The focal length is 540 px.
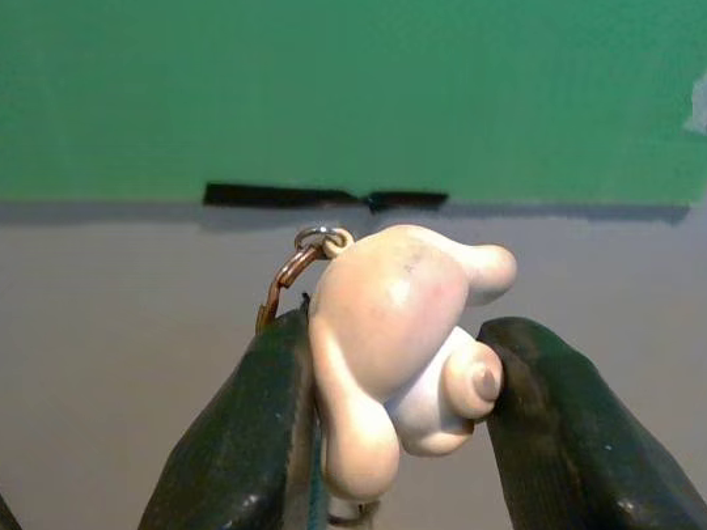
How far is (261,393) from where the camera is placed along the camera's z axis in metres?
0.070

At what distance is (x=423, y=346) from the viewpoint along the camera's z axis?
0.081 m

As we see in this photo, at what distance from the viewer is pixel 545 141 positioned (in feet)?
1.161

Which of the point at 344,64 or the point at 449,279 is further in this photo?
the point at 344,64

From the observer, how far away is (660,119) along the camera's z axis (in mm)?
351

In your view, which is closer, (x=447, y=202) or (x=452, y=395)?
(x=452, y=395)

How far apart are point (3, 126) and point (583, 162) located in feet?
1.207

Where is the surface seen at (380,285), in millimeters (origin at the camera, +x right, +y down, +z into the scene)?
(4, 3, 82)

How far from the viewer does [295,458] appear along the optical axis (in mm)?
65

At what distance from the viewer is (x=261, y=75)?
314mm

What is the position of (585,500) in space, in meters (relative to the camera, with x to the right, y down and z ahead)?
(0.027, 0.027, 0.060)

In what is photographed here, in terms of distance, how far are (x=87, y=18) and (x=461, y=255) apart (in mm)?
285

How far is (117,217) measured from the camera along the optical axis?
36.3cm

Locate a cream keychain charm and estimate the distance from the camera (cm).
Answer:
(397,348), 7.9 cm

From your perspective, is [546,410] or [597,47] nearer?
[546,410]

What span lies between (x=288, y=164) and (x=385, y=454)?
0.289 m

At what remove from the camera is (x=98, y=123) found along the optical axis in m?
0.323

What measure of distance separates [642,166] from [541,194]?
2.84 inches
